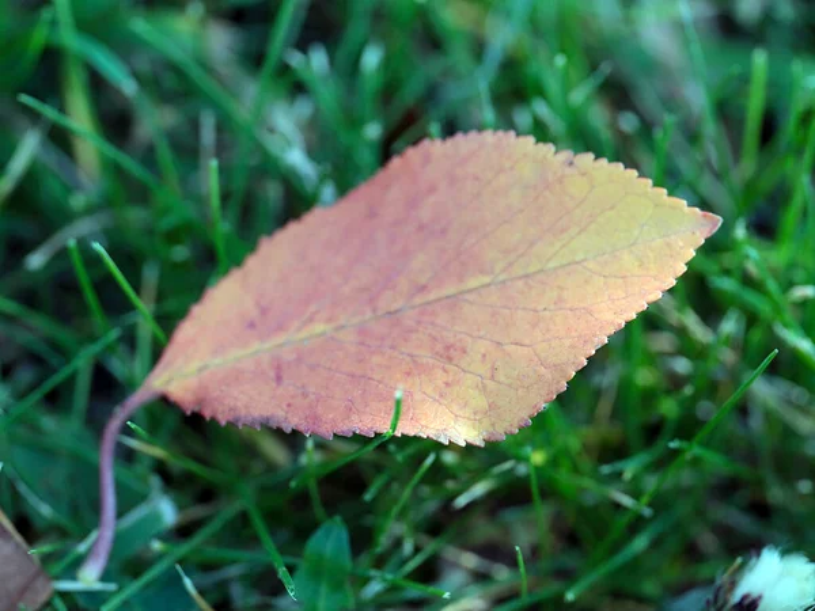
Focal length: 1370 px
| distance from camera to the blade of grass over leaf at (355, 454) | 130 mm |
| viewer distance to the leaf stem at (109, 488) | 138 mm |
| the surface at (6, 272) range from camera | 177 mm |
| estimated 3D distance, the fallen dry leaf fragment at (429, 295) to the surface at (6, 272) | 72 mm |
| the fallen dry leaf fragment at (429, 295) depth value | 129 mm |
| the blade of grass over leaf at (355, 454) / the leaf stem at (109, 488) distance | 27 mm |
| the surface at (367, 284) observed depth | 132 mm |
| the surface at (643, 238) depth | 123 mm |
